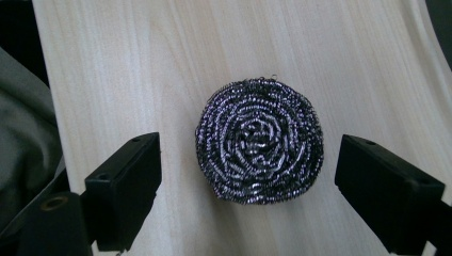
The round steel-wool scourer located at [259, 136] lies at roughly ten centimetres from the camera.
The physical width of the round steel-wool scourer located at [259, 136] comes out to six centimetres.
